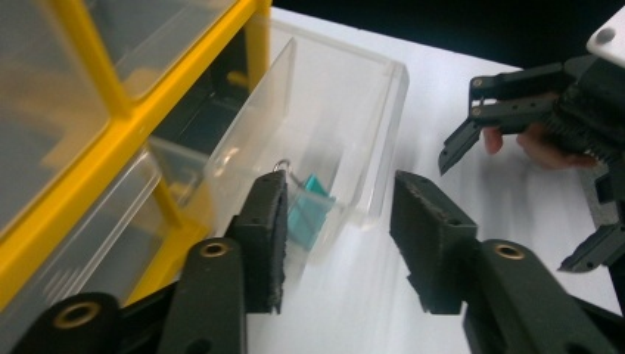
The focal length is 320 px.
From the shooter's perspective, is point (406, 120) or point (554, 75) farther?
point (406, 120)

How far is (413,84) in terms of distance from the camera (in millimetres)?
350

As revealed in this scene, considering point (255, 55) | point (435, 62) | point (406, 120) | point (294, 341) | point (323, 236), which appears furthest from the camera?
point (435, 62)

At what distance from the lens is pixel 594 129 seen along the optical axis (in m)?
0.20

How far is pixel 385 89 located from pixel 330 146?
9.6cm

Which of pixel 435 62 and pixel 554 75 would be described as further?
pixel 435 62

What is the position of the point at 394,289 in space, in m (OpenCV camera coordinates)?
(0.057, 0.078, 0.223)

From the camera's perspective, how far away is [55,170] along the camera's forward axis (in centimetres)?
10.0

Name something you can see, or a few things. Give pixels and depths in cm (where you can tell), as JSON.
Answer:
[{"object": "yellow organizer", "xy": [111, 111], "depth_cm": 11.6}, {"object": "clear drawer", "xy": [354, 95]}]

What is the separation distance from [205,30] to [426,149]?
21.8 cm

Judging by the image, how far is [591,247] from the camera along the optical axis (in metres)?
0.18

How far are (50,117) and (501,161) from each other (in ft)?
1.09

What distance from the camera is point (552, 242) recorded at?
259 mm

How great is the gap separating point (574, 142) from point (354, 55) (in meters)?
0.18

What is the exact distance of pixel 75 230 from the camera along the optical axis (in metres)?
0.11

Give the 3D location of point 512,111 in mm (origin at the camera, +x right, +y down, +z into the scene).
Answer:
(133, -44, 212)

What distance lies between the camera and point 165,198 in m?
0.17

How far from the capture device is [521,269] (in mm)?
62
